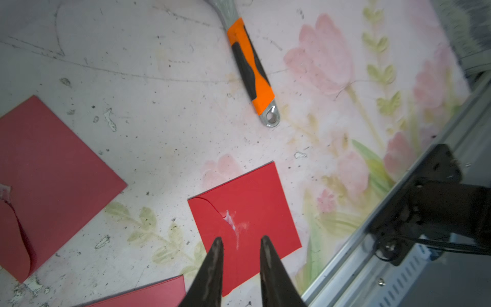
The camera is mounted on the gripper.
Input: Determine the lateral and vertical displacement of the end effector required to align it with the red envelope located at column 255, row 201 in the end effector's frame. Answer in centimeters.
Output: 1.6cm to the right; 5.8cm down
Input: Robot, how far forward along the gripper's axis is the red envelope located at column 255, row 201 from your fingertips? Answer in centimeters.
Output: 9.6cm
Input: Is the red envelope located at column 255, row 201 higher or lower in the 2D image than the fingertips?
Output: higher
